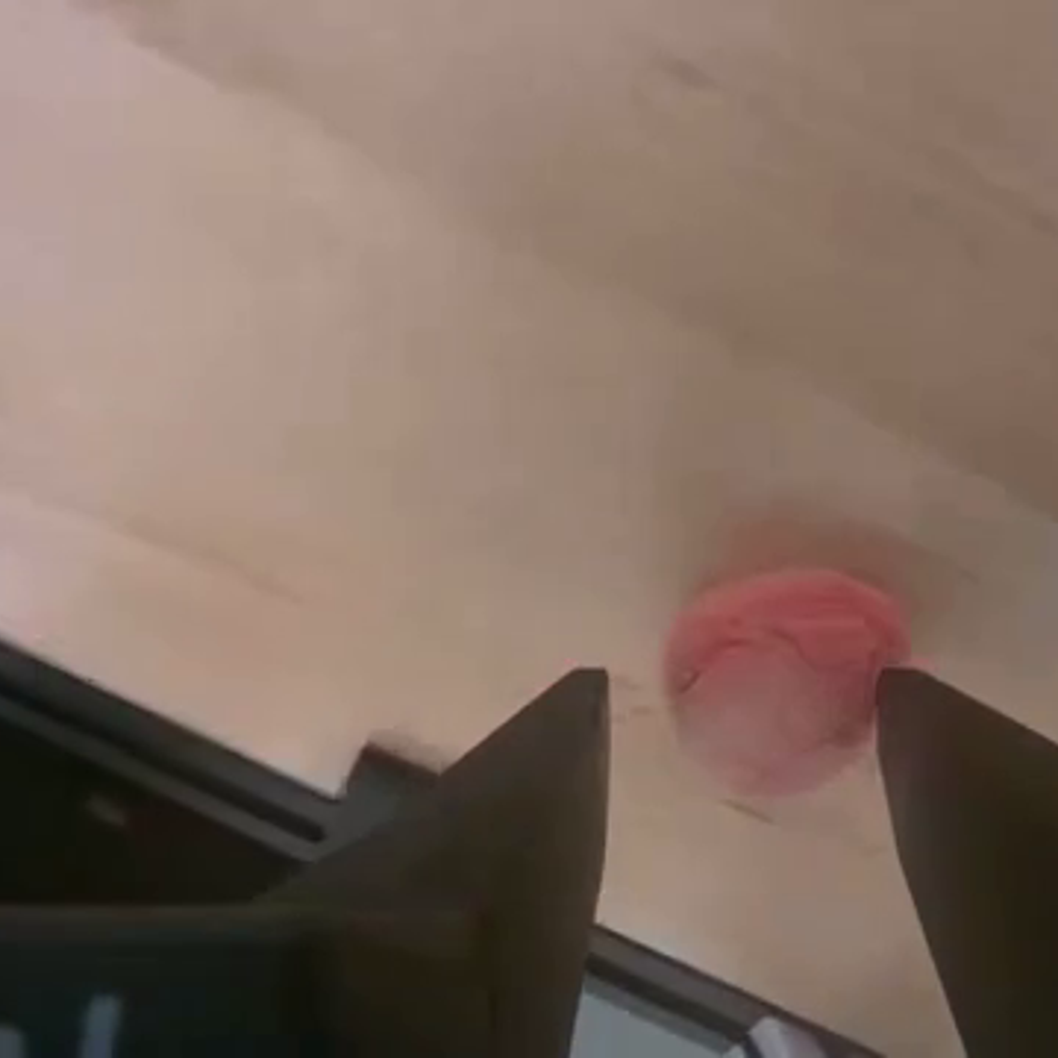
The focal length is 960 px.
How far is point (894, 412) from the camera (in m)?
0.110
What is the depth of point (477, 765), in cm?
8.0
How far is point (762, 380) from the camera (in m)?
0.111
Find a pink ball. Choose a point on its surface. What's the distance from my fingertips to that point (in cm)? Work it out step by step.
Where the fingertips would meet: pixel (762, 696), depth ≈ 10.9 cm
Pink ball: pixel (789, 636), depth ≈ 11.7 cm
Ahead = object depth - fingertip depth = 11.7 - 10.9 = 0.8 cm
Right of the fingertips ≈ 0.4 cm
Down from the fingertips ≈ -0.6 cm
Total distance = √(ahead² + right² + down²) = √(0.8² + 0.4² + (-0.6)²) = 1.1 cm
